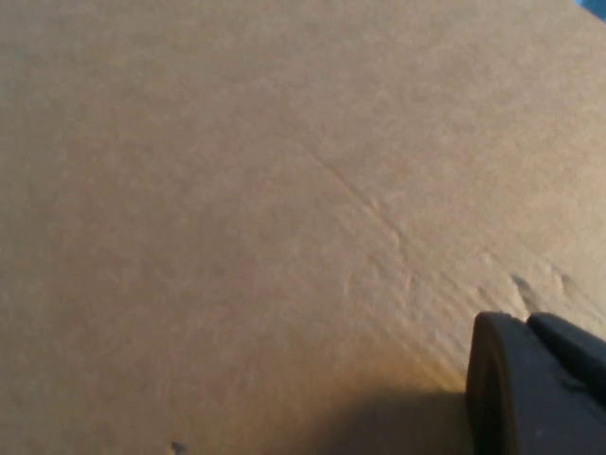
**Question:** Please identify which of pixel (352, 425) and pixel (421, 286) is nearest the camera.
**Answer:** pixel (352, 425)

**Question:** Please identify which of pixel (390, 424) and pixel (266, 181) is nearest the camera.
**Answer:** pixel (390, 424)

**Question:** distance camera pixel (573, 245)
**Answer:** about 14.7 centimetres

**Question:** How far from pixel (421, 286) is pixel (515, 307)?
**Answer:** about 2.3 centimetres

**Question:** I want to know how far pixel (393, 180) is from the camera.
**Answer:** about 14.3 centimetres

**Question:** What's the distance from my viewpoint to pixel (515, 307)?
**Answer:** about 13.1 centimetres

